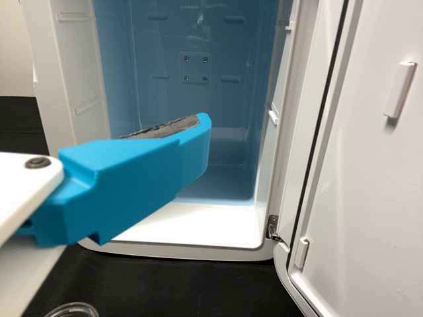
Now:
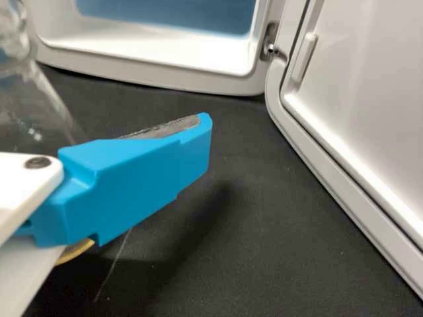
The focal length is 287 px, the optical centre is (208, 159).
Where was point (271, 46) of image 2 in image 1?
[274, 234]
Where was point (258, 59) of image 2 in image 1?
[265, 237]
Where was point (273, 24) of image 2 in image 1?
[273, 217]
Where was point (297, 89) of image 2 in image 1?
[300, 271]
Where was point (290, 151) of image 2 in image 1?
out of view
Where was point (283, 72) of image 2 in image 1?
[288, 257]
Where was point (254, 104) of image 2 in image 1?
[266, 268]
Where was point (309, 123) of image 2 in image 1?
[315, 305]
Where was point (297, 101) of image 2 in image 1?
[302, 282]
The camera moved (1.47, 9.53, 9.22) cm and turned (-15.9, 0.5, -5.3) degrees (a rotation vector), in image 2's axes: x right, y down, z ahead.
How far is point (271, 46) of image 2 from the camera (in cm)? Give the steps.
Match in image 1: (274, 234)
Lens distortion: small
With the camera's turn undone = (274, 234) rotated by (15.9, -0.5, 5.3) degrees = (266, 158)
Shift in y = 158 - 46 = 112 px
Pixels from centre = 158 - 159 = -1 px
Depth = (focal length · move down - pixels from centre · move ahead) / shift = (287 · 9.53 - (-1) · 9.22) / 112 = (2735.11 - (-9.22)) / 112 = 2744.33 / 112 = 24.5 cm
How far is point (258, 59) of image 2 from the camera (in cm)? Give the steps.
Match in image 1: (265, 237)
Lens distortion: small
With the camera's turn undone = (265, 237) rotated by (15.9, -0.5, 5.3) degrees = (257, 160)
Shift in y = 160 - 59 = 101 px
Pixels from centre = 160 - 159 = 1 px
Depth = (focal length · move down - pixels from centre · move ahead) / shift = (287 · 9.53 - 1 · 9.22) / 101 = (2735.11 - 9.22) / 101 = 2725.89 / 101 = 27.0 cm
